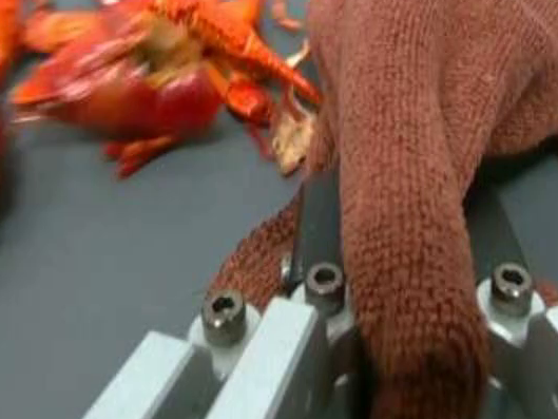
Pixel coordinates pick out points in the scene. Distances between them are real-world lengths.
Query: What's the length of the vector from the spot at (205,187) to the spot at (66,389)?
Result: About 5.2 cm, straight-line.
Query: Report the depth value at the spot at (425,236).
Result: Maybe 8.4 cm.
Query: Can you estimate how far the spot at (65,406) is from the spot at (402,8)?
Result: Straight line: 9.3 cm.
